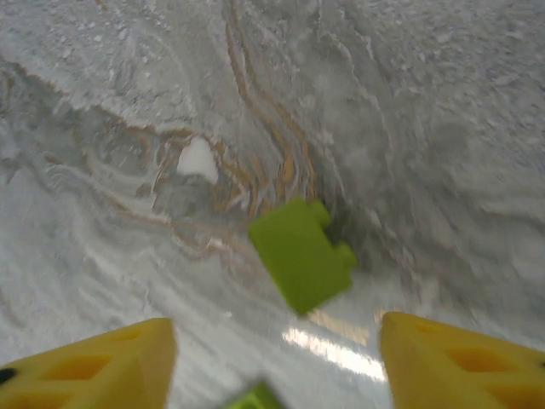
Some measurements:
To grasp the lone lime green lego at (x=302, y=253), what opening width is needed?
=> 2.2 cm
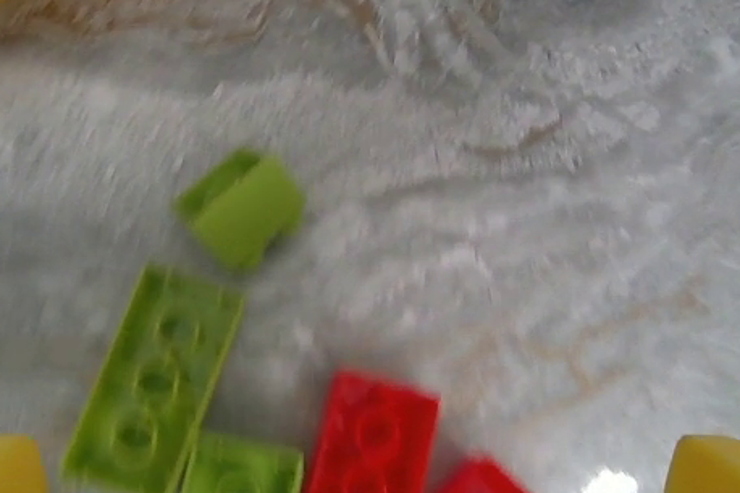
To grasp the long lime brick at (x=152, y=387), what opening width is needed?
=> 3.2 cm
